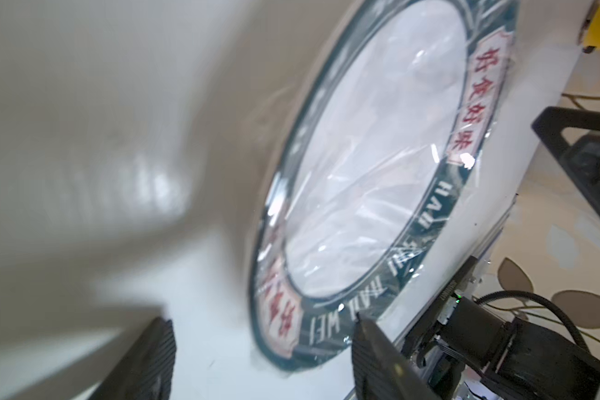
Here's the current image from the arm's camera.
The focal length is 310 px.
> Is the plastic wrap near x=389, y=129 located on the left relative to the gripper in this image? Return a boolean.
False
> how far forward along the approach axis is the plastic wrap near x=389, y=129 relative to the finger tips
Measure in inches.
2.2 in ahead.
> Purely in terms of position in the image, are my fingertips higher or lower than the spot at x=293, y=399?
In the image, the fingertips appear higher than the spot at x=293, y=399.
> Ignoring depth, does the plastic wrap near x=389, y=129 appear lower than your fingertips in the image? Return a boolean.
False.
